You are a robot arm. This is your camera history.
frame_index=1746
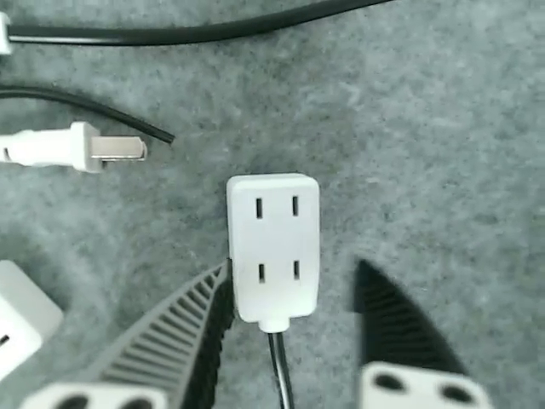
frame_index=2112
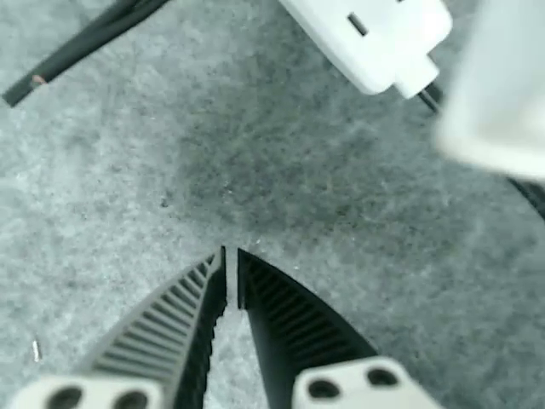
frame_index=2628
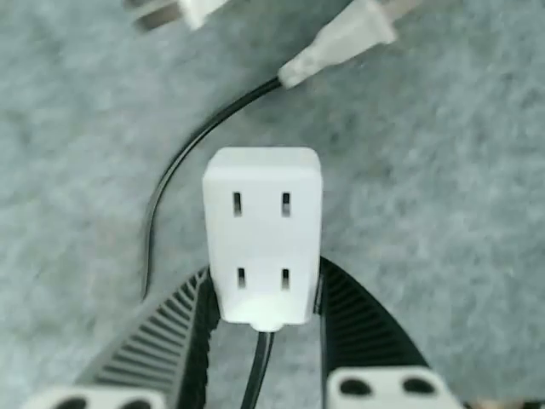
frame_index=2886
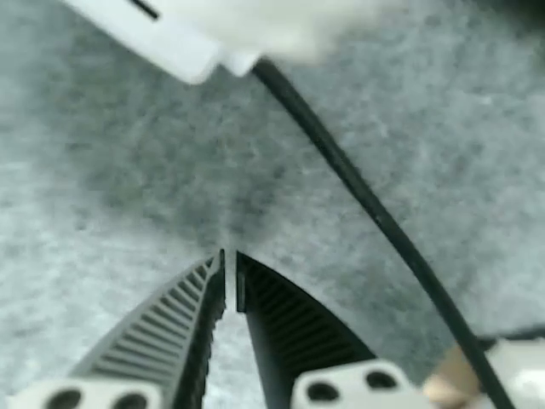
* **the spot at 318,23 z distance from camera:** 8.5 cm
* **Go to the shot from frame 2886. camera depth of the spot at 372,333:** 13.3 cm
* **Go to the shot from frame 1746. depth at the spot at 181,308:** 9.8 cm
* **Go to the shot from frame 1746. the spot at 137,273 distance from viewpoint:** 14.1 cm
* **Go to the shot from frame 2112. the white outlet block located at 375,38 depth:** 10.0 cm
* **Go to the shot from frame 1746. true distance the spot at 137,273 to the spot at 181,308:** 4.9 cm
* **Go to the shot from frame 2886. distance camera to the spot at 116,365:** 7.9 cm
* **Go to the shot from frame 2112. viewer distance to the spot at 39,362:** 14.7 cm
